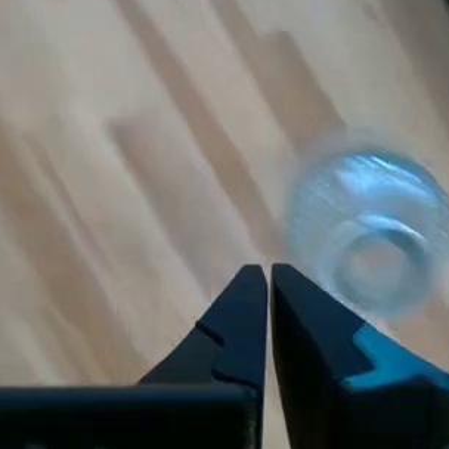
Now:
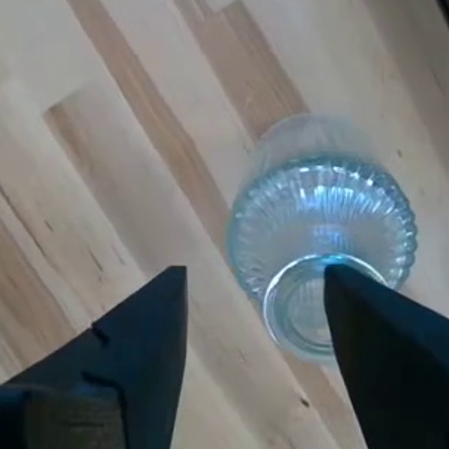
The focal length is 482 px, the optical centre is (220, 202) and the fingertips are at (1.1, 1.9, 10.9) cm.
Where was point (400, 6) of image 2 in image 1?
[424, 31]
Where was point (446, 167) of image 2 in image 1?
out of view
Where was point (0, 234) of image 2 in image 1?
[61, 238]
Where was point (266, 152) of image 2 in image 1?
[306, 160]
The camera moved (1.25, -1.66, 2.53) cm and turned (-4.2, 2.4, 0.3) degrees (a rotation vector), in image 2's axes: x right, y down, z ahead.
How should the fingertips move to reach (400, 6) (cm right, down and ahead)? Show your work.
Match in image 1: (424, 31)
Lens distortion: small
Corrected for the turn = (424, 31) rotated by (4.2, -2.4, -0.3) degrees = (405, -8)
Parallax in y = -8 - 6 = -14 px
Pixels from centre = -8 - 202 = -210 px
Depth = (focal length × move down - pixels from centre × move ahead) / parallax = (482 × (-1.66) - (-210) × 2.53) / (-14) = (-800.12 - (-531.3)) / (-14) = -268.82 / (-14) = 19.2 cm
Right of the camera ≈ 7.3 cm
Down from the camera ≈ -7.9 cm
Offset = (right, down, depth) - fingertips = (7.3, -7.9, 19.2) - (1.1, 1.9, 10.9) = (6.2, -9.8, 8.3) cm
Between the fingers? no
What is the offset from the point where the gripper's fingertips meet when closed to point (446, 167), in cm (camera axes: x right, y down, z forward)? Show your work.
Match in image 1: out of view, so can't triangulate
Estimated depth ≈ 21.9 cm
Right of the camera = (x - centre x) × depth / focal length = (446 - 220) × 21.9 / 482 = 10.3 cm
Down from the camera = (y - centre y) × depth / focal length = (167 - 202) × 21.9 / 482 = -1.6 cm
Offset = (right, down, depth) - fingertips = (10.3, -1.6, 21.9) - (1.1, 1.9, 10.9) = (9.2, -3.5, 11.0) cm
Between the fingers? no
